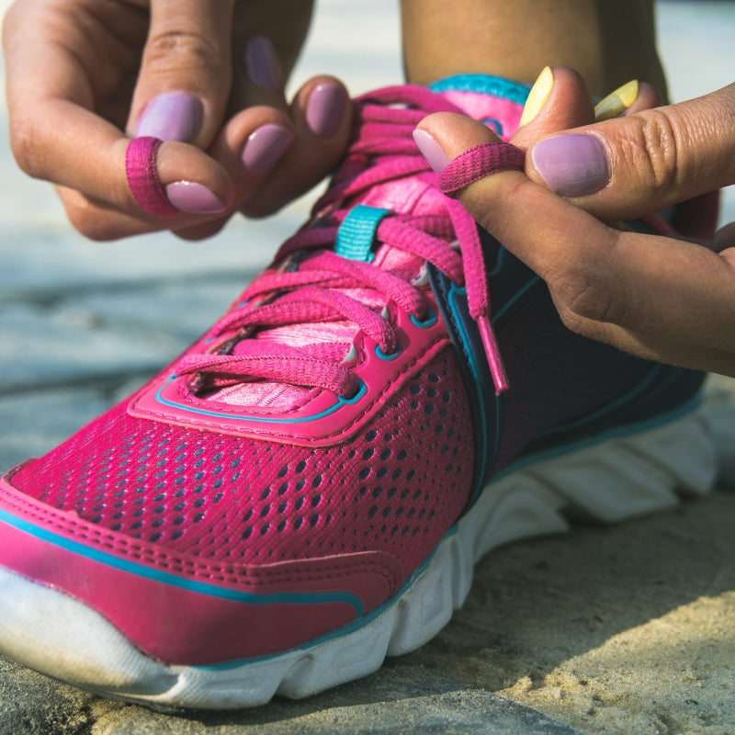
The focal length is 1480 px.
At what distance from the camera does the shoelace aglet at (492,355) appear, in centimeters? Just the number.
33.2

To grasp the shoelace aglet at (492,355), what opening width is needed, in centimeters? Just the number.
0.3

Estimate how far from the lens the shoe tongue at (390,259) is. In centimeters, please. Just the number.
35.6

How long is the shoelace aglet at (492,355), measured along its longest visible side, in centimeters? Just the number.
1.8

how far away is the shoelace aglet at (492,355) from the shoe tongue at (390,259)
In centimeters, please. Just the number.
4.0

